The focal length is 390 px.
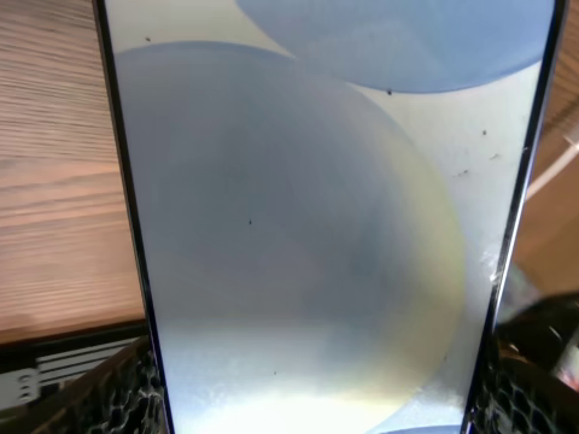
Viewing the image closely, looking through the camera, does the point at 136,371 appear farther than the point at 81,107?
No

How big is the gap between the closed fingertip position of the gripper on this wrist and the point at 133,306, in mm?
334

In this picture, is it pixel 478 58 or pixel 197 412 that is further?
pixel 197 412

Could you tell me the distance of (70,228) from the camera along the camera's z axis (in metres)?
0.28

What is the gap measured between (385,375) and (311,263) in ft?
0.11

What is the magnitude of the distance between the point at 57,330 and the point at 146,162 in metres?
0.36

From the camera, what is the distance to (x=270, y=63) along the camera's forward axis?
0.07m

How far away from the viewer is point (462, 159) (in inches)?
2.76

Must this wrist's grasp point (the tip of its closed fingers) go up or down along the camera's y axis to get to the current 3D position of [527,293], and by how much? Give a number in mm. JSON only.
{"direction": "down", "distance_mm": 152}

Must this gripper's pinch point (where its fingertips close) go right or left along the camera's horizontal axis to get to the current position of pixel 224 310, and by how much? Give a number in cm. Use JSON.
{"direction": "left", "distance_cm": 2.1}

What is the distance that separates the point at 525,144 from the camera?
6.9 cm

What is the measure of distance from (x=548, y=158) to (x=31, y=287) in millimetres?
587

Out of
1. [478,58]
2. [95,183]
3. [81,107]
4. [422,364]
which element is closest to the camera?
[478,58]

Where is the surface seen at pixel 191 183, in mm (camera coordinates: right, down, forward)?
(-18, -6, 75)

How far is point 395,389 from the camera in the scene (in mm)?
91

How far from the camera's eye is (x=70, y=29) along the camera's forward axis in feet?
0.62

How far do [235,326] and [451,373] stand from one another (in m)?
0.05

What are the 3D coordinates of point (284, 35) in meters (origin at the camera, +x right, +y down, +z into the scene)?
(-0.001, -0.030, 0.065)

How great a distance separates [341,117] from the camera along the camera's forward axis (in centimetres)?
6.9

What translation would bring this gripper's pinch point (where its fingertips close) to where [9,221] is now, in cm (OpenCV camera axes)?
(-18.1, -3.1, 16.3)

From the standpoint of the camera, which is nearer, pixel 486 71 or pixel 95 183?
pixel 486 71

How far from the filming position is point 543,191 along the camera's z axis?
1.916 feet

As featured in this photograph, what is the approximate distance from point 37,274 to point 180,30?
0.981 ft

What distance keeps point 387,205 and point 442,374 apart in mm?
45

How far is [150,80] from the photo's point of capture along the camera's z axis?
68mm

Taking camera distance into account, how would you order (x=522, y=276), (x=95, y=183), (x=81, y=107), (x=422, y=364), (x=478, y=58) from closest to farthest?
(x=478, y=58) < (x=422, y=364) < (x=81, y=107) < (x=95, y=183) < (x=522, y=276)

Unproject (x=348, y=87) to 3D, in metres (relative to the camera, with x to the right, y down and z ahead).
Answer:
(0.010, -0.022, 0.067)
